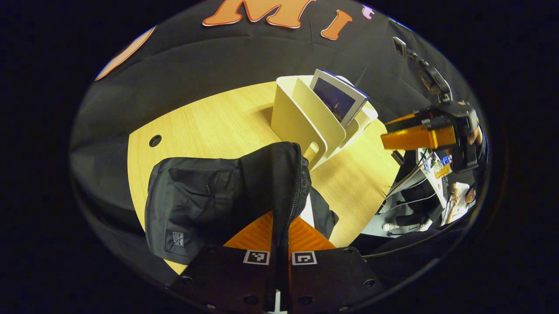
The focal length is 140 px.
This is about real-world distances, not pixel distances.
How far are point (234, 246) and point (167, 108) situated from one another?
1.869ft

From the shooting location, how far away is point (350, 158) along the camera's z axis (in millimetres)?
429

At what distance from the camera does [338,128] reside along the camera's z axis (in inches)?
12.23

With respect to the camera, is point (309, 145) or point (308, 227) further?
point (309, 145)

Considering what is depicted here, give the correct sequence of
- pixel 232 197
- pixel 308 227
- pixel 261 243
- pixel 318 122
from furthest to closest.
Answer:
pixel 318 122, pixel 232 197, pixel 308 227, pixel 261 243

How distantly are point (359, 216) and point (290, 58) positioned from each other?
724mm

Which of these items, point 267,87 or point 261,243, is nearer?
point 261,243

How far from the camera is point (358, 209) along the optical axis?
13.35 inches

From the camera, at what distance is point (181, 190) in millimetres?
244

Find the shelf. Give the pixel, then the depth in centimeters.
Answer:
(301, 122), 29.4 centimeters

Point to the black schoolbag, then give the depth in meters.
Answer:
(196, 200), 0.249 meters

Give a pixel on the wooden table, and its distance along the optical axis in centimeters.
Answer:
[209, 126], 40.5 centimeters

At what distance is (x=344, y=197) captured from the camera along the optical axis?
0.354 metres

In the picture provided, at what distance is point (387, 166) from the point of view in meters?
0.445

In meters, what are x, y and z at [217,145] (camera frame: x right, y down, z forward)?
(-0.177, -0.045, 0.373)

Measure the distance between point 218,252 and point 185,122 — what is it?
49.5 cm

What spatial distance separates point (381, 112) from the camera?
0.881 metres

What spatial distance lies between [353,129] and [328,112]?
0.115 m

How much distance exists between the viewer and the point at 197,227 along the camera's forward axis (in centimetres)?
22.0

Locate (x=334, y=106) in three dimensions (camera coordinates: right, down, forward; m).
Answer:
(0.141, -0.154, 0.310)
